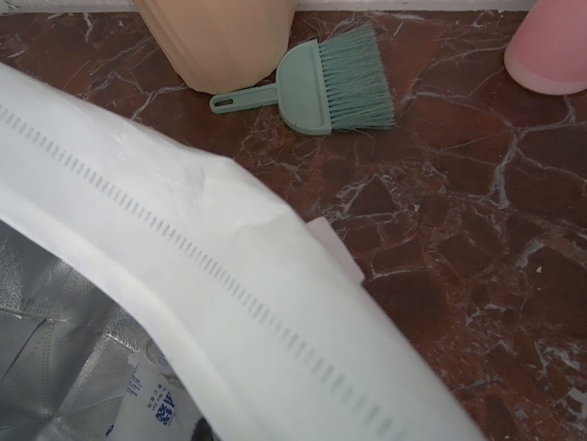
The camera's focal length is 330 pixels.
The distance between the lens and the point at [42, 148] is 0.074 metres.
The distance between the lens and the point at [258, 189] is 0.091 metres.
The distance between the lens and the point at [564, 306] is 0.320 metres.
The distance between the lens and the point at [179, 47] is 0.335 metres.
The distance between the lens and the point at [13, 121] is 0.074 metres.
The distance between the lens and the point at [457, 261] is 0.333 metres.
